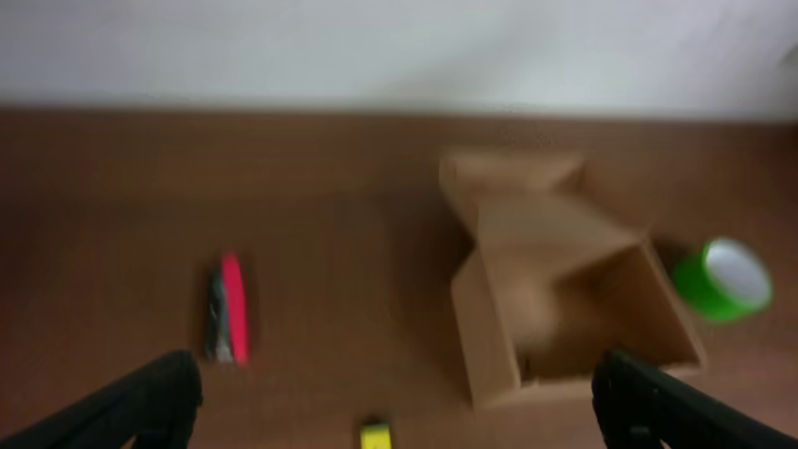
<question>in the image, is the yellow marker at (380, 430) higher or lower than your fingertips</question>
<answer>lower</answer>
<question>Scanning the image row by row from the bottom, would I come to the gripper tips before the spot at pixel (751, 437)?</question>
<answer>no</answer>
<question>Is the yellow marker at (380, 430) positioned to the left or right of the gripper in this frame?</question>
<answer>left</answer>
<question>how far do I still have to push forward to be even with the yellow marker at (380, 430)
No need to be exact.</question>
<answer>17 cm</answer>
